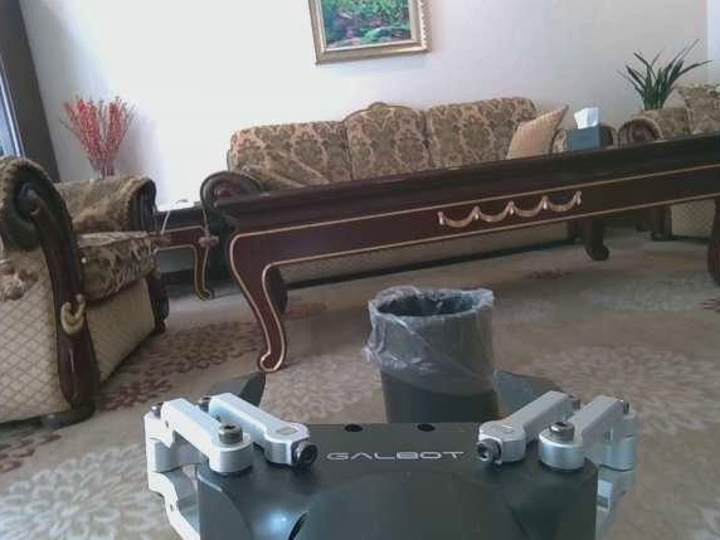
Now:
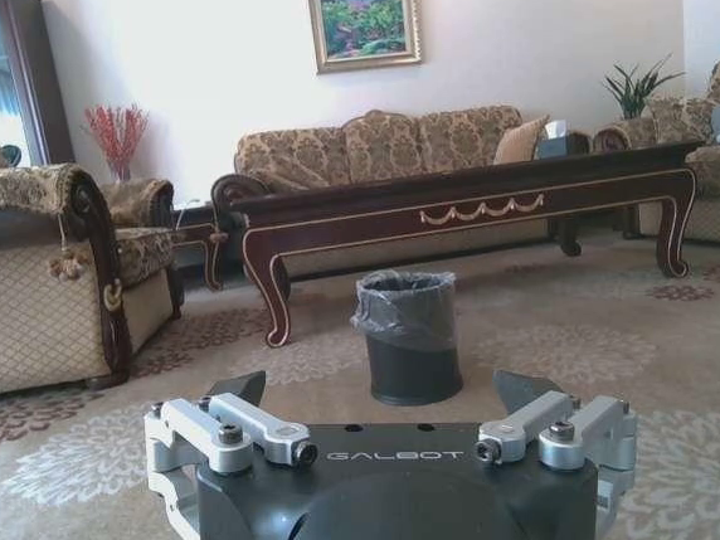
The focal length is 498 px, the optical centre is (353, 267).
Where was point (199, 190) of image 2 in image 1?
[188, 189]
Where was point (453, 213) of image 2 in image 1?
[477, 214]
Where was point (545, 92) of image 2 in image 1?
[560, 83]
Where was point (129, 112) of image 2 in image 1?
[112, 105]
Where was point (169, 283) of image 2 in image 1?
[150, 294]
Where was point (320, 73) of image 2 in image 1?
[319, 63]
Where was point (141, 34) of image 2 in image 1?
[126, 21]
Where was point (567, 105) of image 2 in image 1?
[584, 96]
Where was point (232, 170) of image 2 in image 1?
[224, 167]
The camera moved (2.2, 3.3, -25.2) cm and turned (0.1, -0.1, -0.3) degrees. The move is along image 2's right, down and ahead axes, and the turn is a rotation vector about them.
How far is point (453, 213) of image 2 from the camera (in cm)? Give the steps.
Match in image 1: (477, 214)
Lens distortion: small
With the camera's turn undone = (477, 214) rotated by (-0.1, 0.1, 0.3) degrees = (478, 216)
Disparity in x = 478 - 453 = 25 px
Pixels from centre = 478 - 353 = 125 px
Depth = (focal length · move right - pixels from centre · move ahead) / disparity = (498 · 2.2 - 125 · (-25.2)) / 25 = (1095.6 - (-3150)) / 25 = 4245.6 / 25 = 169.8 cm
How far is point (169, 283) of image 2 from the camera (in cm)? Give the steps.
Match in image 1: (150, 294)
Lens distortion: small
With the camera's turn undone = (150, 294) rotated by (-0.1, 0.1, 0.3) degrees = (151, 294)
Disparity in x = 151 - 169 = -18 px
Pixels from centre = 151 - 353 = -202 px
Depth = (focal length · move right - pixels from centre · move ahead) / disparity = (498 · 2.2 - (-202) · (-25.2)) / (-18) = (1095.6 - 5090.4) / (-18) = -3994.8 / (-18) = 221.9 cm
